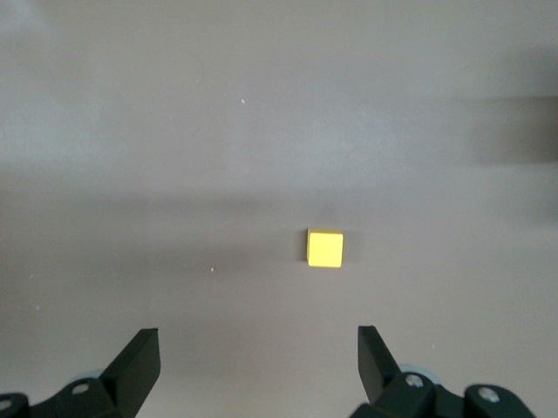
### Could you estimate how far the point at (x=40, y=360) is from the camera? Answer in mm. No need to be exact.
586

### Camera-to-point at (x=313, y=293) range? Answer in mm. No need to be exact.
555

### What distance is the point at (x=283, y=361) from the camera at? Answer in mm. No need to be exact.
570

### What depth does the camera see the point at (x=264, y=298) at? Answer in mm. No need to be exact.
559

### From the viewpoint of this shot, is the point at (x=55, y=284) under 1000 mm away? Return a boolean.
true

